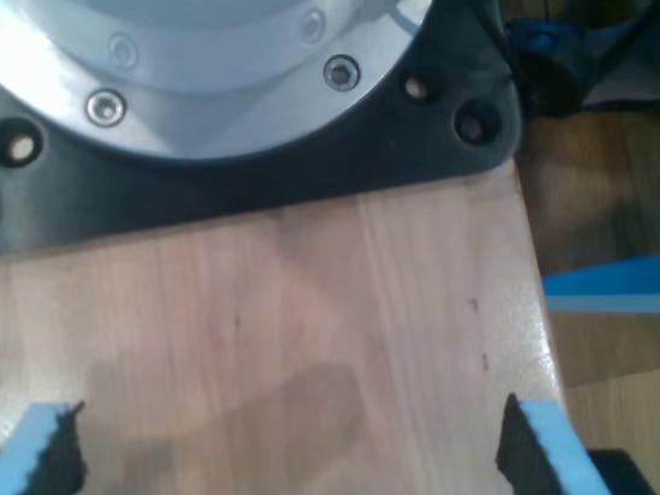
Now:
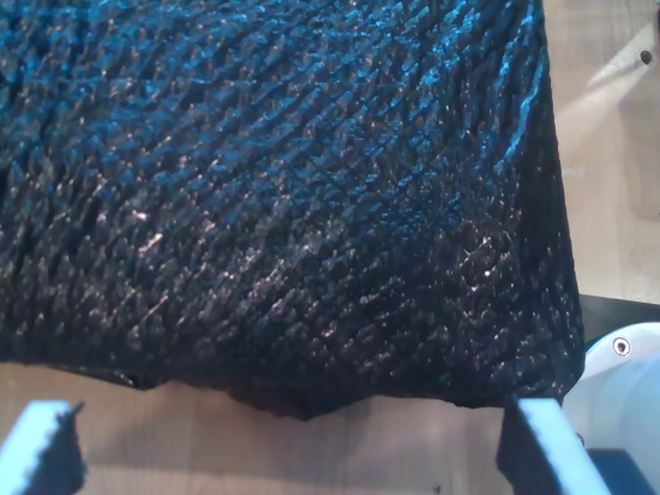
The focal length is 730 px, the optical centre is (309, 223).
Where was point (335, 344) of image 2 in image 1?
out of view
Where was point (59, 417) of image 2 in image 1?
on the gripper
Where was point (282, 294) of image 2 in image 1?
out of view
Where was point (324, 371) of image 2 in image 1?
out of view
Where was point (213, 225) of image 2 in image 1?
out of view
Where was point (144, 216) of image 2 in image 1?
out of view
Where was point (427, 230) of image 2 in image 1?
out of view
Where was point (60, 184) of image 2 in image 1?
out of view
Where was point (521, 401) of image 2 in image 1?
on the gripper
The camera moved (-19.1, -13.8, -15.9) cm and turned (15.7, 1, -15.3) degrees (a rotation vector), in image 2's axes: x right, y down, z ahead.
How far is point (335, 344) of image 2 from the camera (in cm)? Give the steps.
Same point in image 1: out of view, so can't triangulate
Estimated depth: about 24.4 cm
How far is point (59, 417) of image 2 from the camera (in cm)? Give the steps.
Same point in image 1: it moves with the camera, so can't triangulate
Estimated depth: about 12.0 cm
